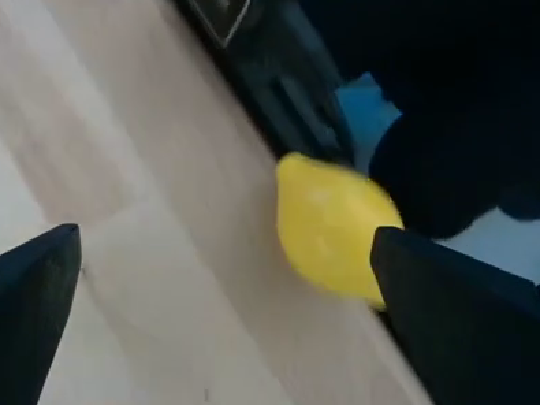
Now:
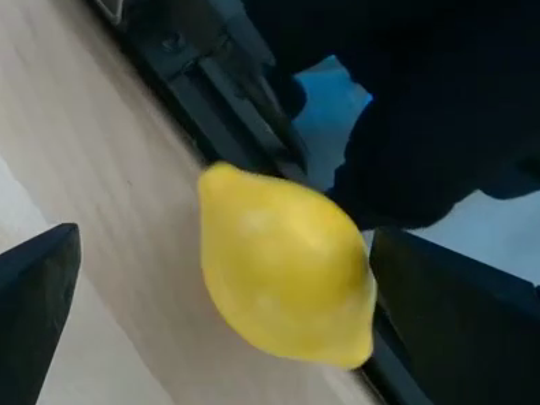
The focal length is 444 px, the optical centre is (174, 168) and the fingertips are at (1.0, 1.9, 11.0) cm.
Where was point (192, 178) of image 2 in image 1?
[268, 165]
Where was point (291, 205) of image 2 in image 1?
[350, 186]
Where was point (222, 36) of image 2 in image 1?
[305, 62]
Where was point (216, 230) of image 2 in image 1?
[293, 200]
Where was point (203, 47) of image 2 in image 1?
[288, 68]
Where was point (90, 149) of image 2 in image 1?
[194, 138]
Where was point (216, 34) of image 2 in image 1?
[301, 61]
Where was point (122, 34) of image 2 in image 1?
[221, 54]
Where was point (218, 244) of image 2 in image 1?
[291, 212]
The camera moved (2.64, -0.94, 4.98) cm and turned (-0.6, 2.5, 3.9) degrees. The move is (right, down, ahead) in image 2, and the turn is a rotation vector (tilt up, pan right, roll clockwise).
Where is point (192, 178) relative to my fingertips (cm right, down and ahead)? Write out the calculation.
Same point in image 1: (268, 165)
Lens distortion: small
With the camera's turn undone = (268, 165) rotated by (0.6, -2.5, -3.9) degrees = (247, 155)
Shift in x = 247 − 192 = 55 px
Pixels from centre = 247 − 174 = 73 px
Depth = (focal length × move right − pixels from centre × move ahead) ÷ shift = (444 × 2.64 − 73 × 4.98) ÷ 55 = (1172.16 − 363.54) ÷ 55 = 808.62 ÷ 55 = 14.7 cm
Right of the camera = (x − centre x) × depth ÷ focal length = (192 − 174) × 14.7 ÷ 444 = 0.6 cm
Down from the camera = (y − centre y) × depth ÷ focal length = (178 − 168) × 14.7 ÷ 444 = 0.3 cm
Offset = (right, down, depth) − fingertips = (0.6, 0.3, 14.7) − (1.0, 1.9, 11.0) = (-0.4, -1.6, 3.7) cm
Between the fingers? no
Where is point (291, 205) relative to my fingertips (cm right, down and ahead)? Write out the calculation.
Same point in image 1: (350, 186)
Lens distortion: small
With the camera's turn undone = (350, 186) rotated by (0.6, -2.5, -3.9) degrees = (329, 170)
Shift in x = 329 − 291 = 38 px
Pixels from centre = 329 − 174 = 155 px
Depth = (focal length × move right − pixels from centre × move ahead) ÷ shift = (444 × 2.64 − 155 × 4.98) ÷ 38 = (1172.16 − 771.9) ÷ 38 = 400.26 ÷ 38 = 10.5 cm
Right of the camera = (x − centre x) × depth ÷ focal length = (291 − 174) × 10.5 ÷ 444 = 2.8 cm
Down from the camera = (y − centre y) × depth ÷ focal length = (205 − 168) × 10.5 ÷ 444 = 0.9 cm
Offset = (right, down, depth) − fingertips = (2.8, 0.9, 10.5) − (1.0, 1.9, 11.0) = (1.8, -1.0, -0.5) cm
Between the fingers? maybe
